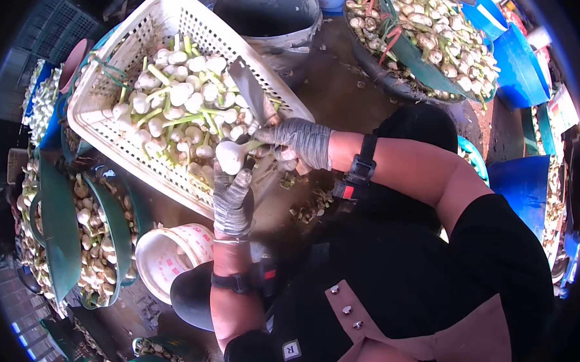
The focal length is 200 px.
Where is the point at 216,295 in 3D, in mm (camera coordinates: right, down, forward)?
(-125, 196, 285)

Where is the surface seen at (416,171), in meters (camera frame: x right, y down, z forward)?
(0.189, -0.015, 0.255)

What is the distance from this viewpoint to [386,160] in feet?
0.897

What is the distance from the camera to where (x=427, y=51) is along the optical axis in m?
0.326

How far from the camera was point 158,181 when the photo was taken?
0.344m

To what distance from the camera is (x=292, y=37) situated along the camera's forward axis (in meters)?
0.373

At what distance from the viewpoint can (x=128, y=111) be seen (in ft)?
1.162

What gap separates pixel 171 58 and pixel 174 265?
76.2 cm

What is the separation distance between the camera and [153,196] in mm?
758

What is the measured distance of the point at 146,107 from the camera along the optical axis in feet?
1.231

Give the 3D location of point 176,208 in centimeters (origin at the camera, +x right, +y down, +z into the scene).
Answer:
(-51.1, 12.3, 79.0)

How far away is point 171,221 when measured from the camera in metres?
0.752

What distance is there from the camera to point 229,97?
0.491 m
